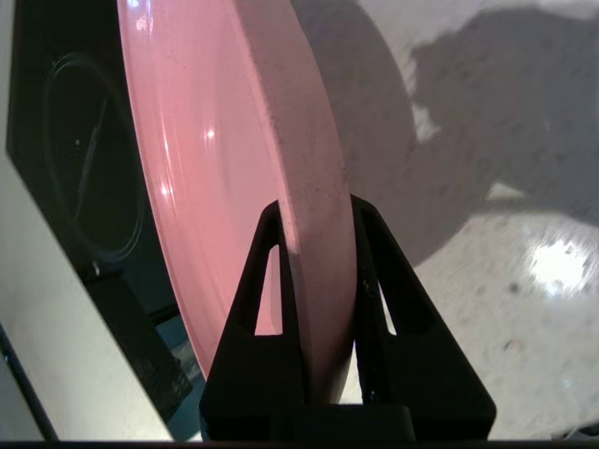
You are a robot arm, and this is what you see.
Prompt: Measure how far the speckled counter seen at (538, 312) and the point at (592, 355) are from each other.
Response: 2.4 cm

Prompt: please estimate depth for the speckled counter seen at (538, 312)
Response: 17.4 cm

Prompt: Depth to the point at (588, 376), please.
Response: 16.7 cm

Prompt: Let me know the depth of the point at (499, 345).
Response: 18.5 cm

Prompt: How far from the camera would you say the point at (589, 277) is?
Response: 16.0 cm

